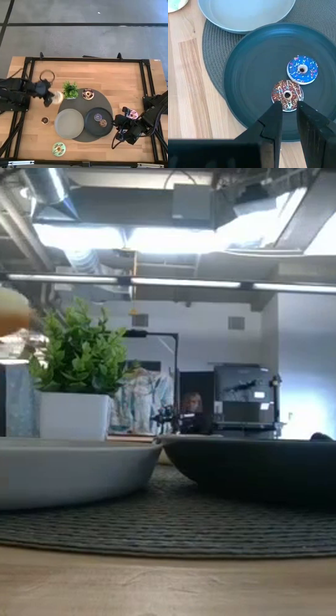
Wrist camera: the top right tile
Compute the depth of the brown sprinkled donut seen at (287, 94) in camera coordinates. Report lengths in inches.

about 8.9 in

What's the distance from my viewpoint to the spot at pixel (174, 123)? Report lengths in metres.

about 0.269 m

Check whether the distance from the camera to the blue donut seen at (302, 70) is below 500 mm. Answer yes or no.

yes

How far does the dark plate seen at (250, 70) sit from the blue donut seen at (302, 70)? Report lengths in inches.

about 3.4 in

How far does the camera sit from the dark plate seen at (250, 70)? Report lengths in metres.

about 0.259 m

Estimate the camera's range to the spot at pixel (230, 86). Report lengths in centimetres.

about 24.6 cm

